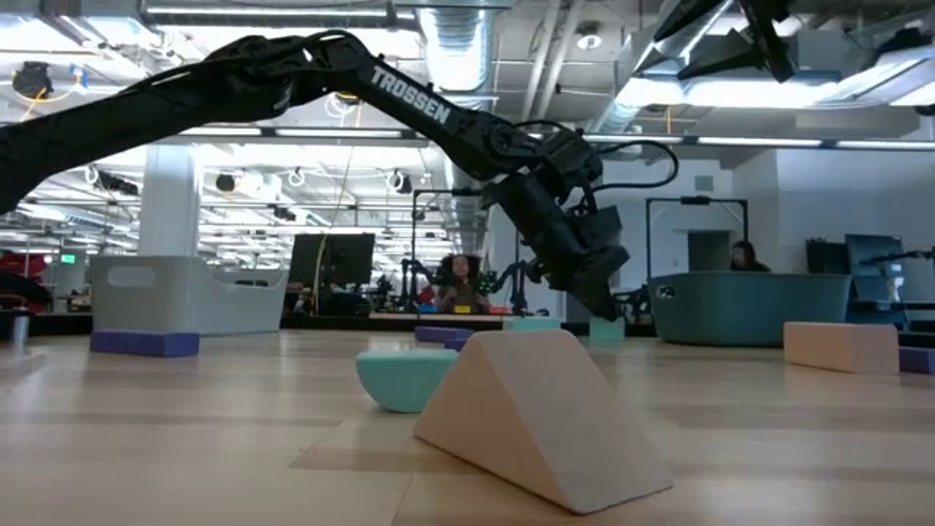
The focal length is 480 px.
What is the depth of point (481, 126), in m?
0.52
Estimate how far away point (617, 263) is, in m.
0.49
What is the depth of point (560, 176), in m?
0.56
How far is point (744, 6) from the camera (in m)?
0.46
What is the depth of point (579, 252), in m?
0.55
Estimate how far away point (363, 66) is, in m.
0.49
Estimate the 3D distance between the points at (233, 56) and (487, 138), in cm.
25.5
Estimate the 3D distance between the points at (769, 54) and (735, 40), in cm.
3.7
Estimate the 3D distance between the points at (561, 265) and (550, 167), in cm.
11.6
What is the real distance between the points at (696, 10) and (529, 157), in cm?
20.6
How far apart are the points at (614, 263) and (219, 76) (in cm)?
41.6
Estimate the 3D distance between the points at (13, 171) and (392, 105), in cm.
32.7
